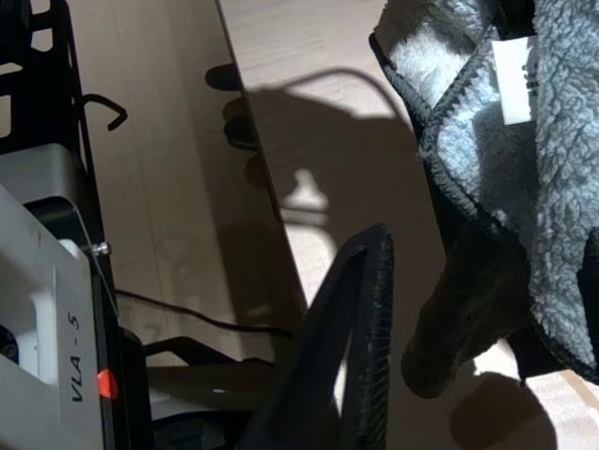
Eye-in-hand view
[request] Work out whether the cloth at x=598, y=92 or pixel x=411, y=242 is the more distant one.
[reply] pixel x=411, y=242
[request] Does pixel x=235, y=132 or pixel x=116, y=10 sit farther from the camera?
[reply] pixel x=116, y=10
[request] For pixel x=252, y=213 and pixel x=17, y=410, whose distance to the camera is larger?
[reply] pixel x=252, y=213
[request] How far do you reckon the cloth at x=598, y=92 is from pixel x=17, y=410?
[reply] approx. 29 cm
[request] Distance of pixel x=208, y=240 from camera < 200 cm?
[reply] yes
